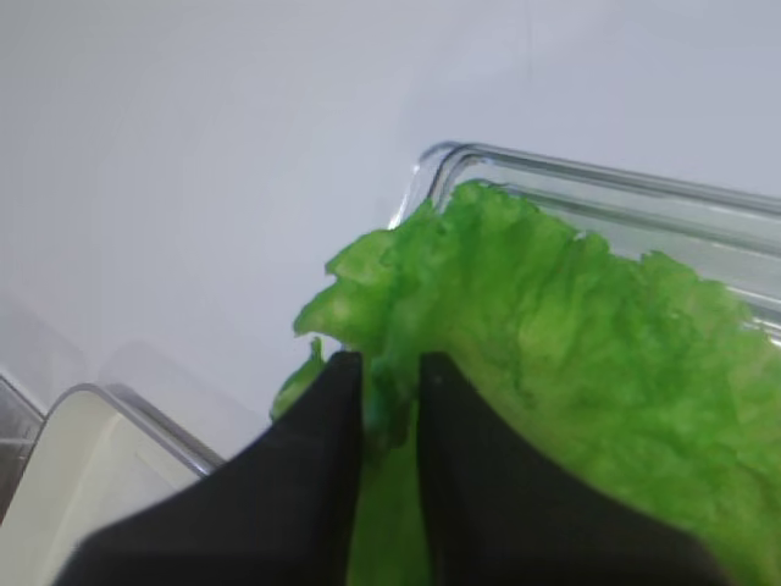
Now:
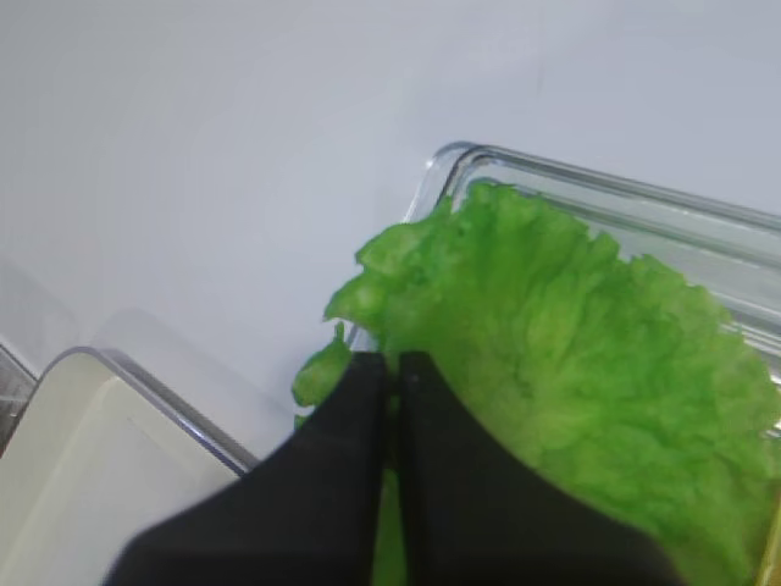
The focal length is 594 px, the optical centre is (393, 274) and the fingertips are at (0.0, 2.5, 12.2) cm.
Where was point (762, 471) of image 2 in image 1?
out of view
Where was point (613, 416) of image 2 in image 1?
[623, 424]
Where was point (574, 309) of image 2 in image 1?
[570, 311]
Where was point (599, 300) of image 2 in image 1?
[602, 302]
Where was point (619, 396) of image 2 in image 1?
[628, 402]
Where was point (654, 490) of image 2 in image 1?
[671, 505]
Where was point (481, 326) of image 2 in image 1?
[469, 330]
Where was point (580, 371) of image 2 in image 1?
[586, 377]
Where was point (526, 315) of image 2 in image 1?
[517, 319]
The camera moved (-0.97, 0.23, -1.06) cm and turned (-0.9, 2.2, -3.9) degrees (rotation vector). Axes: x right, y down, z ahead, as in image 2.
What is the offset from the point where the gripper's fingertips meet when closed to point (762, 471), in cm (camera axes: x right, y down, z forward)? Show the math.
In image 1: out of view, so can't triangulate
Estimated depth ~ 14.9 cm
Right of the camera ~ 9.1 cm
Down from the camera ~ 4.9 cm
Offset = (right, down, depth) - fingertips = (9.1, 4.9, 14.9) - (0.0, 2.5, 12.2) = (9.1, 2.4, 2.7) cm
Between the fingers? no
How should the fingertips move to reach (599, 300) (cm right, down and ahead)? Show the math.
In image 1: (602, 302)
Lens distortion: small
With the camera's turn undone = (602, 302) rotated by (0.9, -2.2, 3.9) degrees = (575, 306)
Shift in x = 575 - 599 = -24 px
Pixels from centre = 575 - 393 = 182 px
Depth = (focal length * move right - pixels from centre * move ahead) / shift = (594 * (-0.97) - 182 * (-1.06)) / (-24) = (-576.18 - (-192.92)) / (-24) = -383.26 / (-24) = 16.0 cm
Right of the camera = (x - centre x) * depth / focal length = (599 - 393) * 16.0 / 594 = 5.5 cm
Down from the camera = (y - centre y) * depth / focal length = (300 - 274) * 16.0 / 594 = 0.7 cm
Offset = (right, down, depth) - fingertips = (5.5, 0.7, 16.0) - (0.0, 2.5, 12.2) = (5.5, -1.8, 3.8) cm
Between the fingers? no
